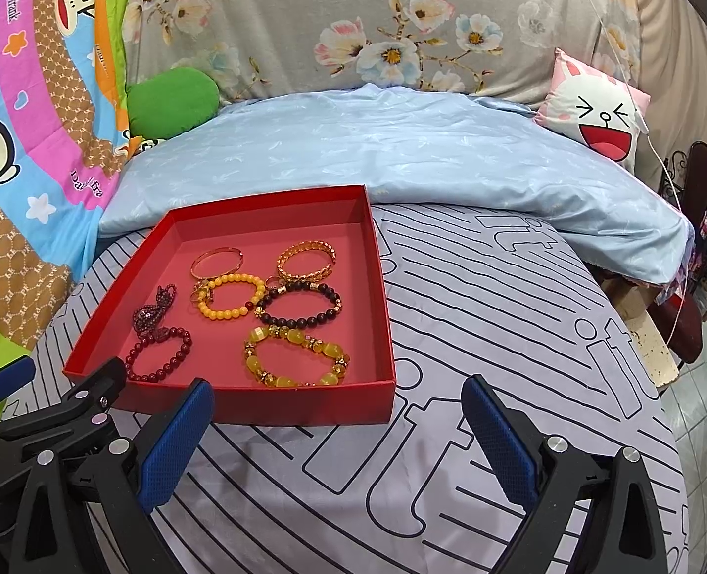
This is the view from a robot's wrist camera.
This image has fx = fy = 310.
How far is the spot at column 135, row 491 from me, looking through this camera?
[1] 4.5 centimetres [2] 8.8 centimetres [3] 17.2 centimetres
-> [1]
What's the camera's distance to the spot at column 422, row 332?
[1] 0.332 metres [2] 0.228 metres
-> [2]
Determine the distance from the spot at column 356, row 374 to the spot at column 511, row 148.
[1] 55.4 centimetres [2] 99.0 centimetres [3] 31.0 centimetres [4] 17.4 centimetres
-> [1]
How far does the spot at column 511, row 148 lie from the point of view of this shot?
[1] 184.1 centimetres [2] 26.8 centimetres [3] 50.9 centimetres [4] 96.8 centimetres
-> [3]
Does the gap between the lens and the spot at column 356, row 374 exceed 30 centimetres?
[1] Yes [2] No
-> [2]
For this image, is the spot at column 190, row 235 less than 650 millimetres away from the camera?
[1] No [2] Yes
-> [2]
